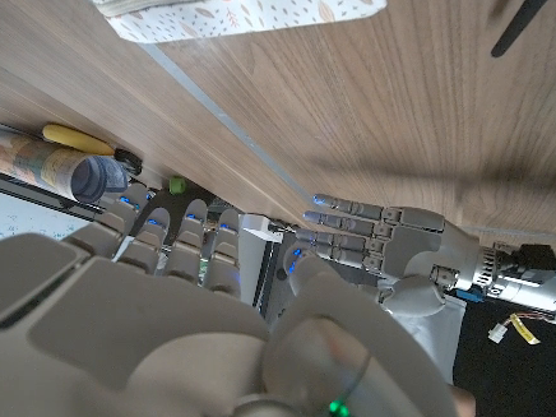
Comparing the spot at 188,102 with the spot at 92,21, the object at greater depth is the spot at 188,102.
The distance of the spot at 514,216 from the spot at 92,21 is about 580 mm.
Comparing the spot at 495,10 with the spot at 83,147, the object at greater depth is the spot at 83,147.
